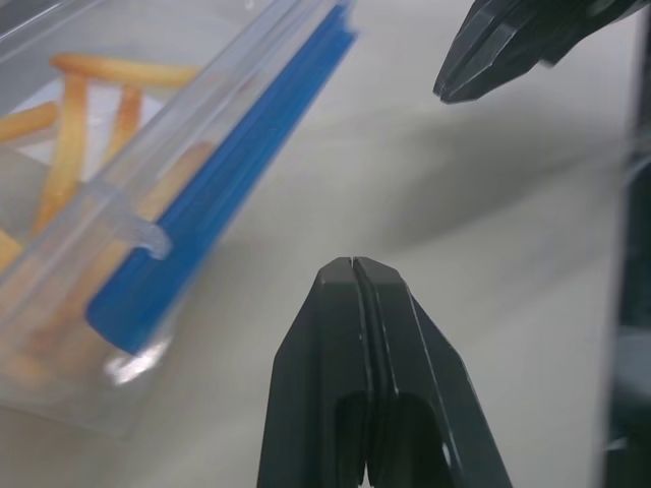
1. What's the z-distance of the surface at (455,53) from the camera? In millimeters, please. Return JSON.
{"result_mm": 145}
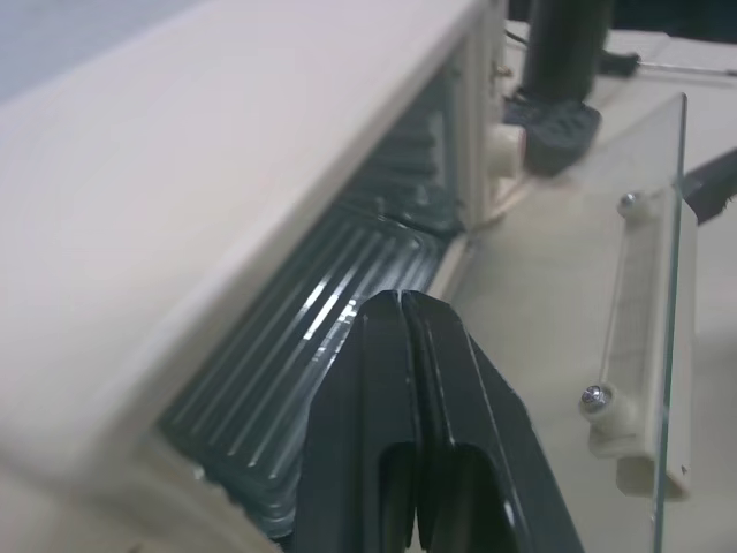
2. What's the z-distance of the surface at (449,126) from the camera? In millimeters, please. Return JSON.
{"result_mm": 274}
